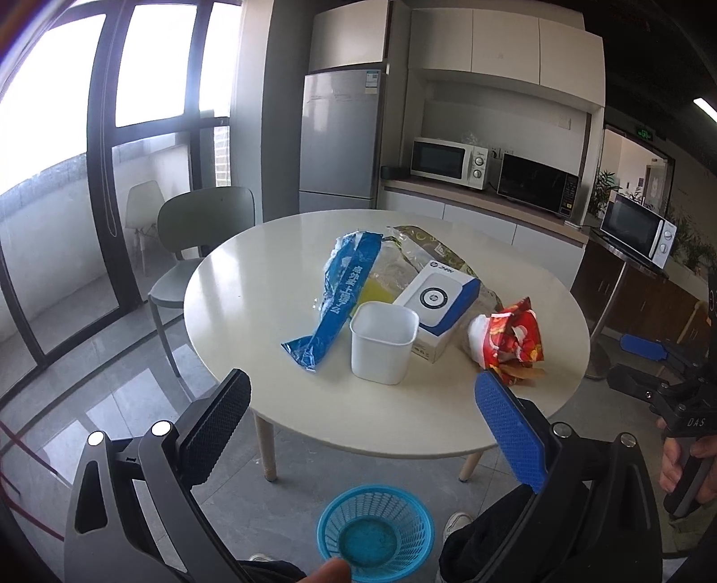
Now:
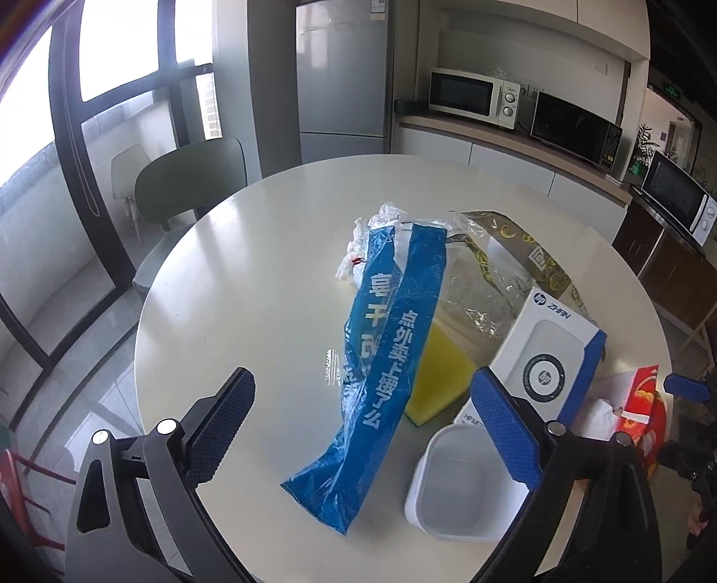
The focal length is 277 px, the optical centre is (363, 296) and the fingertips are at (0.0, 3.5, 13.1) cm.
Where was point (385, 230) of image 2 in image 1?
[350, 236]
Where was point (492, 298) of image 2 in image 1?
[413, 274]
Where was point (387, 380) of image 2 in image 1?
[345, 295]
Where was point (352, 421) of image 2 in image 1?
[324, 312]
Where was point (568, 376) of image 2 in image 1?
[450, 298]
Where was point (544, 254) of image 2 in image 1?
[443, 247]
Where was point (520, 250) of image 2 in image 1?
[429, 246]
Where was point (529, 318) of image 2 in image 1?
[425, 272]
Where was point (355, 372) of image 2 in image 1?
[329, 294]
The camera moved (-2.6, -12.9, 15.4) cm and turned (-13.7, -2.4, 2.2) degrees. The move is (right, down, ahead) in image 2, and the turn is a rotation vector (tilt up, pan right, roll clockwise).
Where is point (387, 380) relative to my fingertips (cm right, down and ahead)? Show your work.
Same point in image 1: (345, 295)
Lens distortion: small
Corrected for the turn = (345, 295) rotated by (13.7, 2.4, -2.2) degrees = (355, 228)
Disparity in y = 228 − 380 = -152 px
Pixels from centre = 228 − 296 = -68 px
Depth = (focal length × move down − pixels from centre × move ahead) / disparity = (277 × (-12.9) − (-68) × 15.4) / (-152) = (-3573.3 − (-1047.2)) / (-152) = -2526.1 / (-152) = 16.6 cm
Right of the camera ≈ 1.5 cm
Down from the camera ≈ 5.3 cm
Offset = (right, down, depth) − fingertips = (1.5, 5.3, 16.6) − (0.0, 3.5, 13.1) = (1.5, 1.8, 3.5) cm
Between the fingers? no
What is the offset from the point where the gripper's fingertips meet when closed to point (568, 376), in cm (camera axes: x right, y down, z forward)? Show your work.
Same point in image 1: (450, 298)
Lens distortion: too large to triangulate
Estimated depth ≈ 14.4 cm
Right of the camera ≈ 14.0 cm
Down from the camera ≈ 5.4 cm
Offset = (right, down, depth) − fingertips = (14.0, 5.4, 14.4) − (0.0, 3.5, 13.1) = (14.0, 1.9, 1.3) cm
Between the fingers? no
